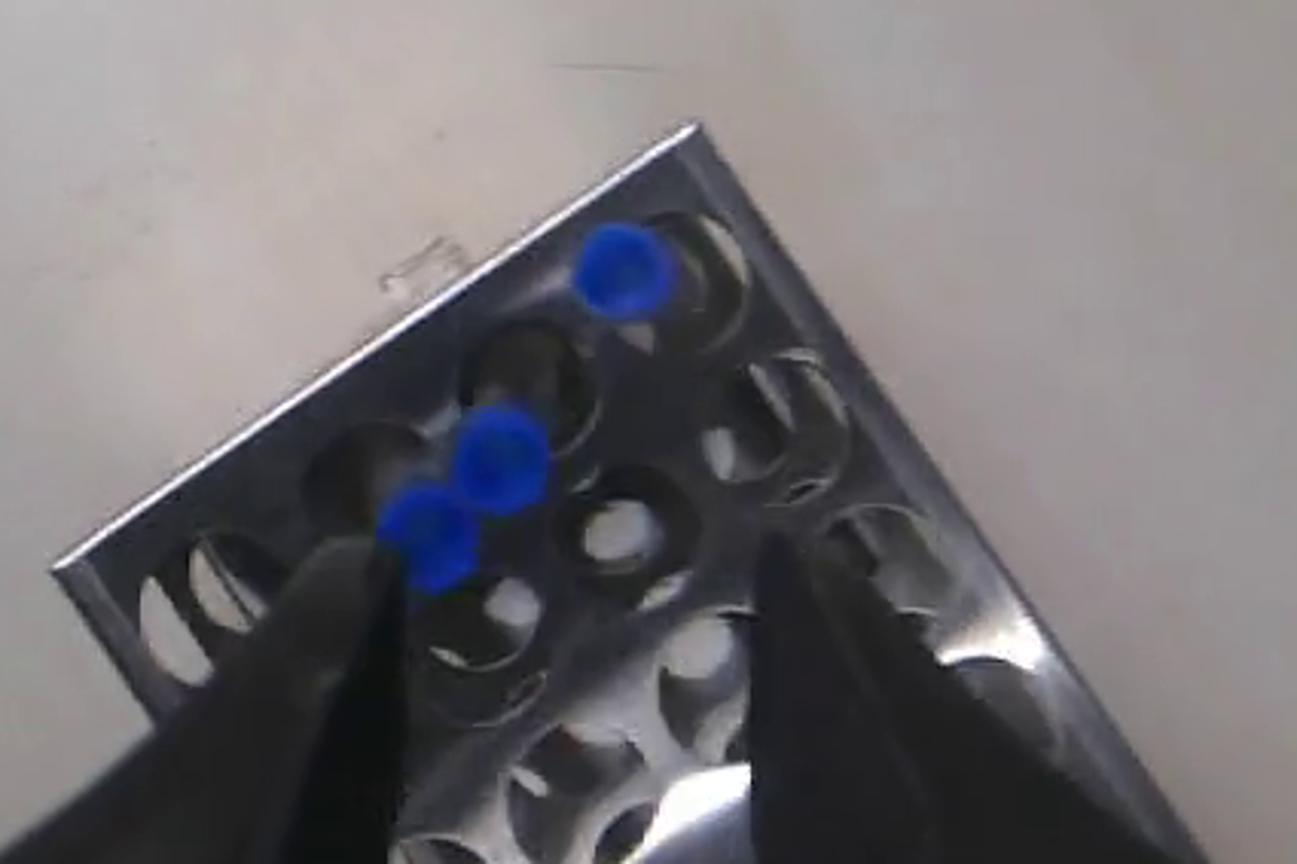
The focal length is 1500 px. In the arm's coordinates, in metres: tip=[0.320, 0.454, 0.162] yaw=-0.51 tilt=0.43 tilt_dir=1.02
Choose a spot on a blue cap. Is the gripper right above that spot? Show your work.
Blue cap: at (495, 444)
Going straight down, the gripper lands at: (561, 517)
Error right in the picture ≈ -0.008 m
Error up in the picture ≈ 0.013 m
Picture right, in the arm's axes = (cos(yaw), sin(yaw)) = (cos(-0.51), sin(-0.51)) = (0.873, -0.488)
Picture up, in the arm's axes = (-sin(yaw), cos(yaw)) = (0.488, 0.873)
Move = error right * picture right + error up * picture up = -0.008 * (0.873, -0.488) + 0.013 * (0.488, 0.873) = (-0.001, 0.015) m
New position = tip + move = (0.320, 0.454) + (-0.001, 0.015) = (0.319, 0.469) m
Length of the move = sqrt((-0.001)^2 + 0.015^2) = 0.015 m
Lined up (within 0.02 m)? 0.015 < 0.02, so yes
